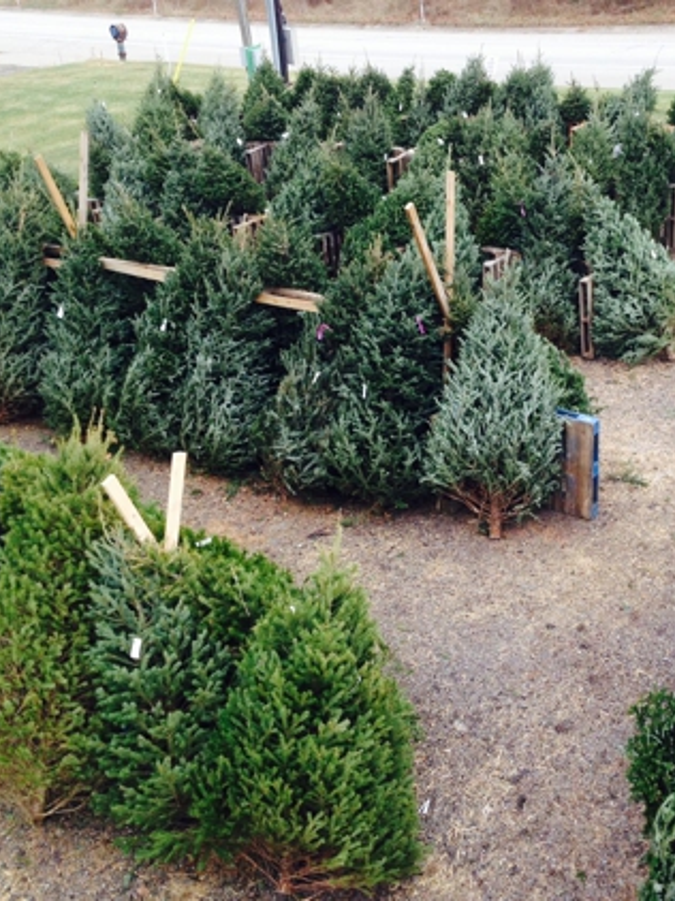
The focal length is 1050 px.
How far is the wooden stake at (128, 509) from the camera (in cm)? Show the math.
Opposite edges: (105, 477), (150, 545)
True size ≈ 40.6 cm
Size in the image = √((150 - 105)² + (545 - 477)²) = 82 px
Depth = focal length · true size / size in the image = 1050 · 40.6 / 82 = 519.9 cm
